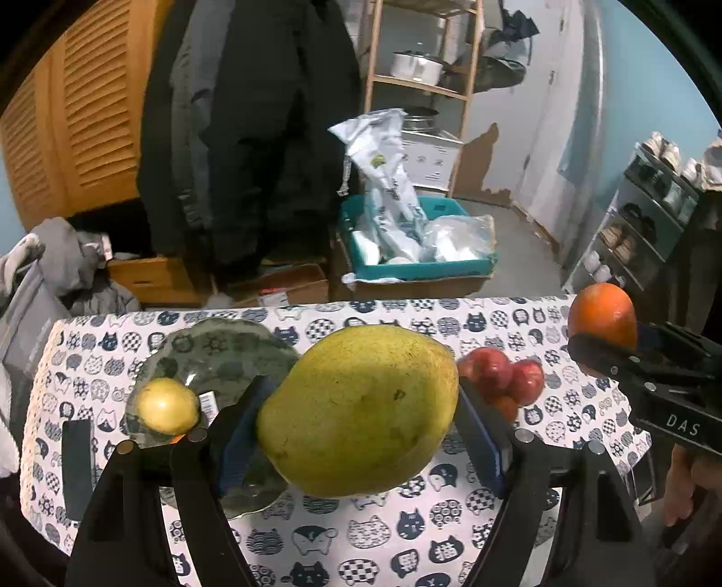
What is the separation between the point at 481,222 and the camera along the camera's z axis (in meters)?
0.556

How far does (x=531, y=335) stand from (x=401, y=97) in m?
0.893

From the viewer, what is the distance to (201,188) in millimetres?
449

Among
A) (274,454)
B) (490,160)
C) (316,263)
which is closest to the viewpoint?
(274,454)

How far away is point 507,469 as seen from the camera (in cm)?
6.2

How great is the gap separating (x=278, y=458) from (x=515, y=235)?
178.9 cm

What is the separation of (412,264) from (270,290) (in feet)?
1.411

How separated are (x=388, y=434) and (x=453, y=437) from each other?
294 mm

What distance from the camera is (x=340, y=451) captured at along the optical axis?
7.1 centimetres

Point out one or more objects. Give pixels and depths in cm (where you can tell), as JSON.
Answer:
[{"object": "grey glass plate", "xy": [216, 361]}, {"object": "large yellow-green mango", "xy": [361, 407], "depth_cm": 7.4}, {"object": "orange", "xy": [602, 316]}, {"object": "yellow lemon", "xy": [166, 405], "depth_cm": 24.0}, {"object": "wooden shelf", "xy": [419, 90]}, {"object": "shoe rack", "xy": [641, 216]}]

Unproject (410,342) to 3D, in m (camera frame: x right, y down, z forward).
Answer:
(0.017, 0.013, 0.090)

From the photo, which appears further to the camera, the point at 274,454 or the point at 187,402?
the point at 187,402

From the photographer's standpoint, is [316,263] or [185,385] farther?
[316,263]

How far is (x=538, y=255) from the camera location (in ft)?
4.515

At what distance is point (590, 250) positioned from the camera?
94.9 centimetres

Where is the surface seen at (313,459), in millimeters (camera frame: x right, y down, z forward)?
(-13, 46, 72)

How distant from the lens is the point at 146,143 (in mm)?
369

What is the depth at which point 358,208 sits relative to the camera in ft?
2.251
